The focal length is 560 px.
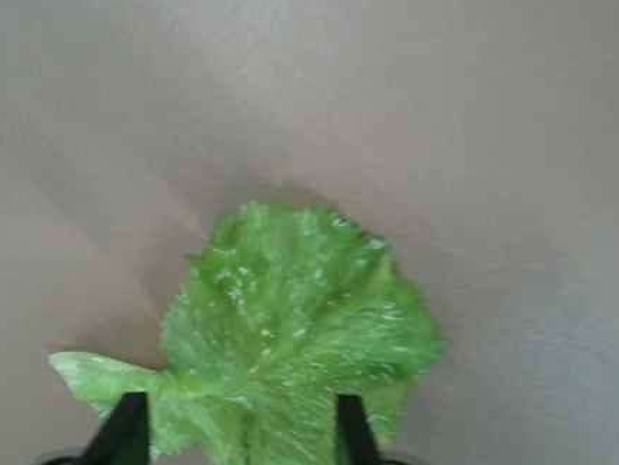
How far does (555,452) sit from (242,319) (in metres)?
0.152

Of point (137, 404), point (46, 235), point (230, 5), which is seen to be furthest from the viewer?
point (46, 235)

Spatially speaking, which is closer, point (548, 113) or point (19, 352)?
point (548, 113)

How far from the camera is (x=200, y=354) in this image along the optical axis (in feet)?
0.760

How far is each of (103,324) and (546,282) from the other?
19.7 centimetres

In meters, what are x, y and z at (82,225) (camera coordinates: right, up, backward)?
(-0.102, 0.003, -0.243)

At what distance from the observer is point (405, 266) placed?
0.239 metres

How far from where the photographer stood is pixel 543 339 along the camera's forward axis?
24.3cm

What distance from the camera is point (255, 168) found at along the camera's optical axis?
0.234 m

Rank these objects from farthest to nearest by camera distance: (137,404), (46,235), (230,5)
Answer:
(46,235) → (230,5) → (137,404)

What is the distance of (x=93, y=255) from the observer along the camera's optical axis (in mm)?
245

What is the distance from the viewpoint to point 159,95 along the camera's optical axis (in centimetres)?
23.0

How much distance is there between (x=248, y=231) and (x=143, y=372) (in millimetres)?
83

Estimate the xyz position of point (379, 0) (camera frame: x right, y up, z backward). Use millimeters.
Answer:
(27, 91, -218)

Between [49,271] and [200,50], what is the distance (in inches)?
4.78

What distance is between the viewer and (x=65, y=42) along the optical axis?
22.7cm

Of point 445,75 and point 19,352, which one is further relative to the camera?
point 19,352

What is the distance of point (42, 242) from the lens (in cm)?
24.5

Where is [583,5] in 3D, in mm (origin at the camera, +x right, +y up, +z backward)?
(104, 86, -216)

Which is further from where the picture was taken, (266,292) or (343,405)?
(266,292)

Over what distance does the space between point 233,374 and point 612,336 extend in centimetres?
16.1

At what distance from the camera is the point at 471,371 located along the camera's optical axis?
0.247 m
